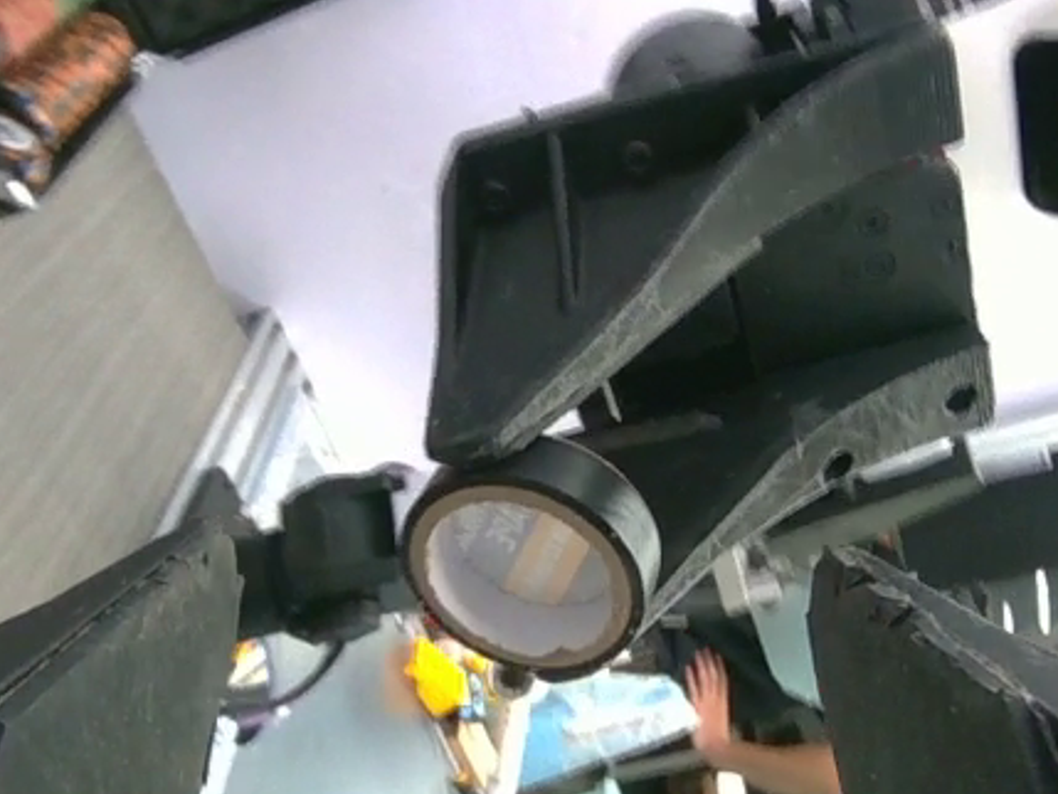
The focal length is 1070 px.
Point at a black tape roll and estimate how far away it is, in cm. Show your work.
Pixel: (531, 528)
Edge pixels: (451, 470), (626, 644)
Size in pixels = sqrt((626 - 451)^2 + (644 - 470)^2) = 247 px
Physical size ≈ 3.9 cm
Distance from the camera = focal length * physical size / size in pixels = 1070 * 3.9 / 247 = 16.9 cm
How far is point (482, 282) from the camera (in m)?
0.205
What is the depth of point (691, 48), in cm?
29.7
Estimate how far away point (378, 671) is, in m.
0.915
